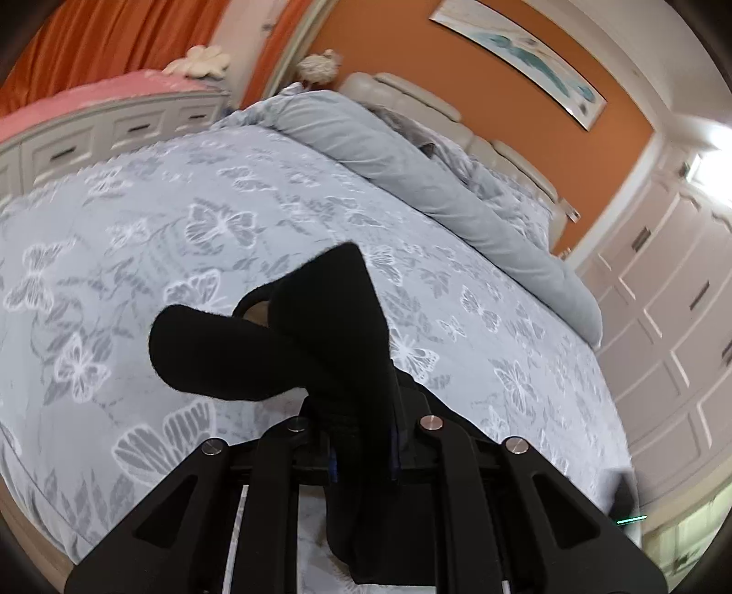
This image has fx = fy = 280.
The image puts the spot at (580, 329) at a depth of 95.7 cm.
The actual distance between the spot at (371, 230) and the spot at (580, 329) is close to 102.5 cm.
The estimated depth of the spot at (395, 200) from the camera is 89.8 cm.
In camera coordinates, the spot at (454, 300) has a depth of 59.3 cm.
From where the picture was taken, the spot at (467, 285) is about 68.6 cm away.
